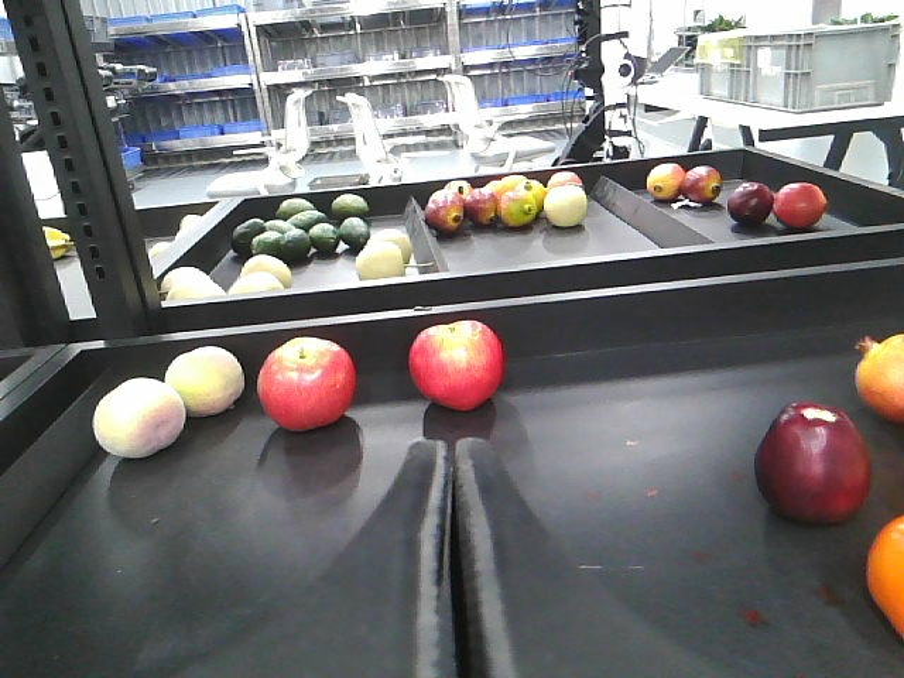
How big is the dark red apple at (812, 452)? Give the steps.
True span ≈ 8.4 cm
Opposite edges: (812, 403), (812, 521)
Apparent span = 521 − 403 = 118 px
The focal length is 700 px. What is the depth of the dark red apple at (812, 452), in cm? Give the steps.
Depth = focal length × true span / apparent span = 700 × 8.4 / 118 = 49.8 cm
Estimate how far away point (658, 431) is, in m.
0.661
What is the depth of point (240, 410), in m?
0.785
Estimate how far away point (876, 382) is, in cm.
61.8
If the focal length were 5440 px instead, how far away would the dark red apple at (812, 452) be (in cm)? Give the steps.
Depth = focal length × true span / apparent span = 5440 × 8.4 / 118 = 387.3 cm
